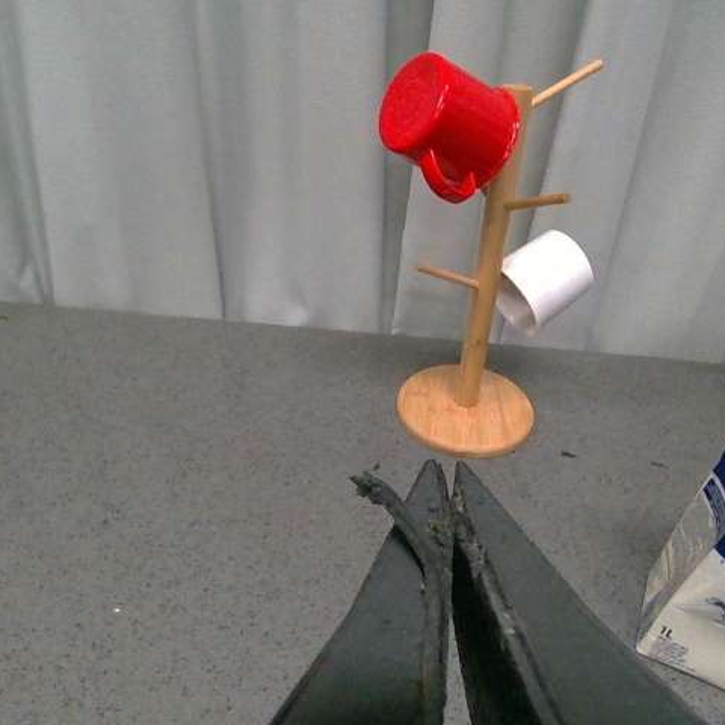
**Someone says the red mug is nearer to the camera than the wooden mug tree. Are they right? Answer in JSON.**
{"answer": "yes"}

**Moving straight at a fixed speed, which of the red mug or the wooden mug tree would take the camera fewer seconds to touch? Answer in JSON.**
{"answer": "the red mug"}

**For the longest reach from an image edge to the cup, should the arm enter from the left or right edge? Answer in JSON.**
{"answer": "left"}

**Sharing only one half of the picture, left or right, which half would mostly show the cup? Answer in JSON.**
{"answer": "right"}

